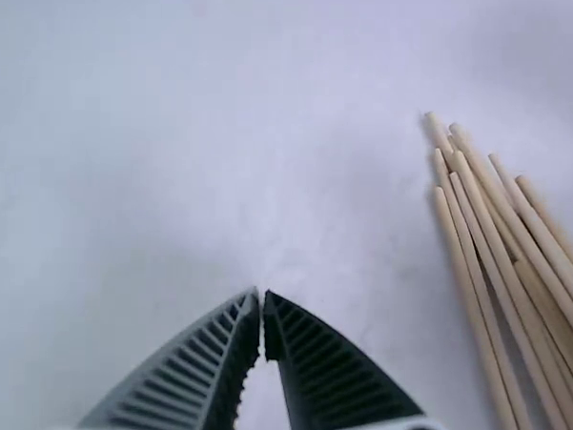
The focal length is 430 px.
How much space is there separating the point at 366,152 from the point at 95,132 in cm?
15.7

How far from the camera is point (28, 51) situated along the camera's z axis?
0.286 m

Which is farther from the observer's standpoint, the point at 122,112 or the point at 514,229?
the point at 122,112

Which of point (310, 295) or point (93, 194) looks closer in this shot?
point (310, 295)

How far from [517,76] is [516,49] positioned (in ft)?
0.064

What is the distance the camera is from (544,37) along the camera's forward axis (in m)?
0.245

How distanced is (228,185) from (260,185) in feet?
0.058

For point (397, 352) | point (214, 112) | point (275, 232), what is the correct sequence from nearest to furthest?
point (397, 352)
point (275, 232)
point (214, 112)

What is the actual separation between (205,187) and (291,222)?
0.051 metres

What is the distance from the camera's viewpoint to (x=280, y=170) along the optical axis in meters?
0.230

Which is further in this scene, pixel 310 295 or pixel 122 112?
pixel 122 112

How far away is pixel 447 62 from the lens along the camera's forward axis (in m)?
0.246

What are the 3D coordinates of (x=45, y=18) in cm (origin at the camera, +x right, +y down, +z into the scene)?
(-16.6, -13.5, 29.6)

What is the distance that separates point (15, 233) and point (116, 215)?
0.057 meters

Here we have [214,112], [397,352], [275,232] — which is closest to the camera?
[397,352]

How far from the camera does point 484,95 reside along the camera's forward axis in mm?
234

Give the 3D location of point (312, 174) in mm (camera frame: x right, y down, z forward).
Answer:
(14, -21, 227)

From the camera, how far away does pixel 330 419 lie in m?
0.081

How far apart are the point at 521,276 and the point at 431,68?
0.409ft

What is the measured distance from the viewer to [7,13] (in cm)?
30.2

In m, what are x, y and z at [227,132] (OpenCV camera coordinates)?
(-0.033, -0.047, 0.243)

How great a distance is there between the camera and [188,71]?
264mm

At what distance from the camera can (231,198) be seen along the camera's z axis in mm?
226
